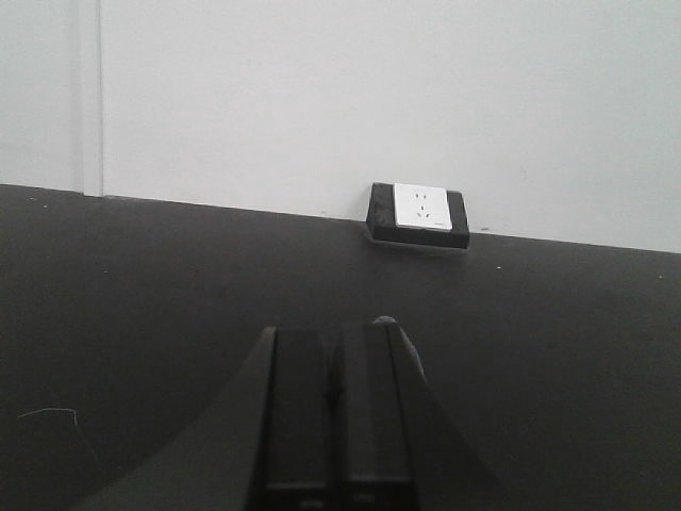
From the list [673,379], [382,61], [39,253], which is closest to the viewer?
[673,379]

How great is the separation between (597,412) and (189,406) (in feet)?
1.09

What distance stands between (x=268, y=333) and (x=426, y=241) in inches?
27.03

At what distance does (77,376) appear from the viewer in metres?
0.40

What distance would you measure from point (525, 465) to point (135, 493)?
0.38m

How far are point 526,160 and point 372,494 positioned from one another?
0.84 metres

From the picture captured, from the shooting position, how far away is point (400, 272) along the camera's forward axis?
0.68 m

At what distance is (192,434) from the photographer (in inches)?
3.12

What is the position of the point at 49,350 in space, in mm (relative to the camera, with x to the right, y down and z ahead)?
(-225, 95, 427)

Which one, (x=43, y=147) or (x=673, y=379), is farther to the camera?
(x=43, y=147)

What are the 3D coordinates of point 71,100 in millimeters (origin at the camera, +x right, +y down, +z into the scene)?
(-375, -193, 773)

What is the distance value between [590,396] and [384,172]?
462mm

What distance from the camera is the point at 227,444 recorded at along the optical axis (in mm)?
77

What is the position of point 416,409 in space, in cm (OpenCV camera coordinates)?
(1.5, 3.0, 8.9)

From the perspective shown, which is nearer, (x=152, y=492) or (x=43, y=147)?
(x=152, y=492)

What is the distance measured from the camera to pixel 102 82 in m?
0.77

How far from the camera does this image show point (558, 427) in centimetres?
42.0

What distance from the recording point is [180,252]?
0.64 metres

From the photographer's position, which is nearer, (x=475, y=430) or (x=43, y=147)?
(x=475, y=430)

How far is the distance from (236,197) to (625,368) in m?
0.57

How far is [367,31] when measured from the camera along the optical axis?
76.6 centimetres

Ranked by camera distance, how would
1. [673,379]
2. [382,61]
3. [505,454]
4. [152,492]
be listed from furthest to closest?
[382,61]
[673,379]
[505,454]
[152,492]

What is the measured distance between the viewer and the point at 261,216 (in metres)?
0.81
